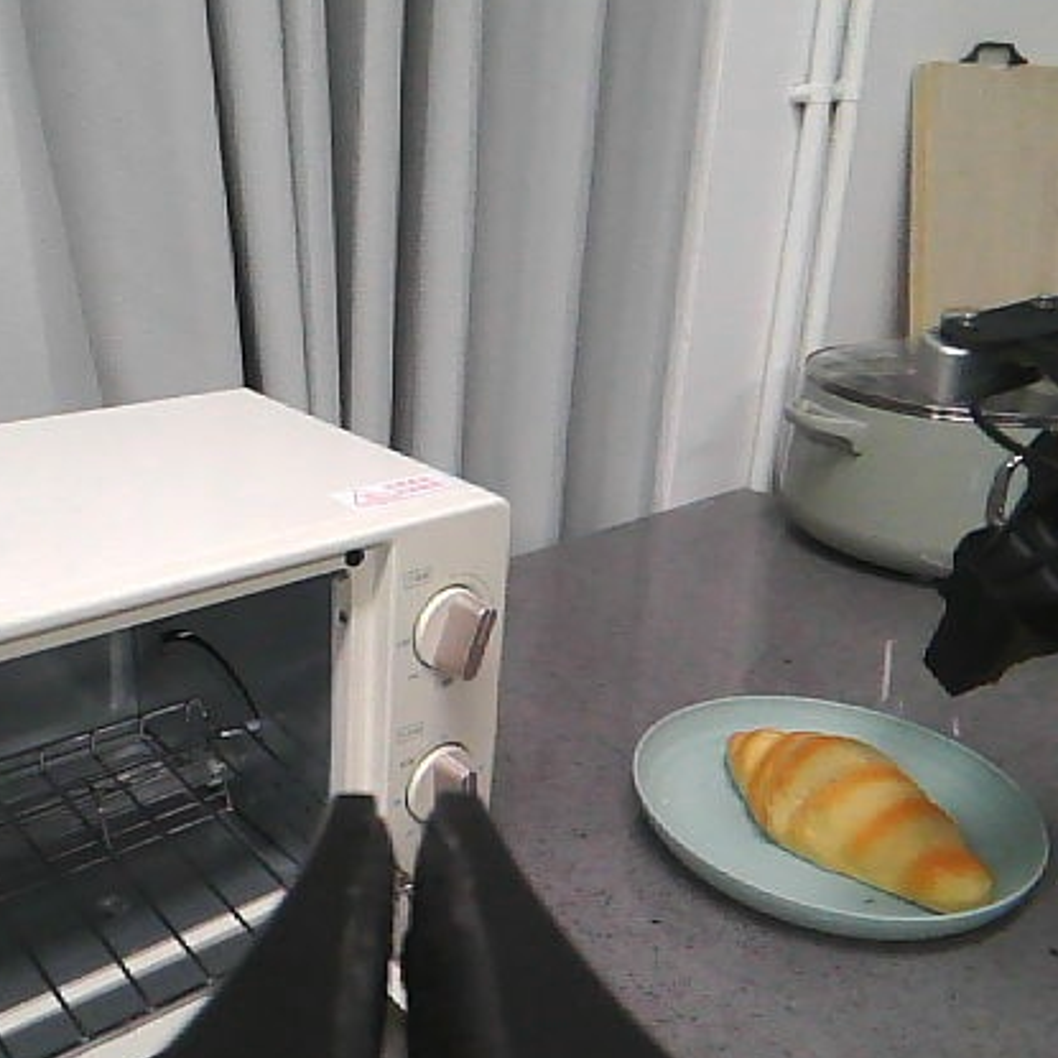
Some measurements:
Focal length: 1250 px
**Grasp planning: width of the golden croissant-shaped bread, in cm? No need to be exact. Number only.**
6

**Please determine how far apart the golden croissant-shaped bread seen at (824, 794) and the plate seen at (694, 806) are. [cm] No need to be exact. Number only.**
7

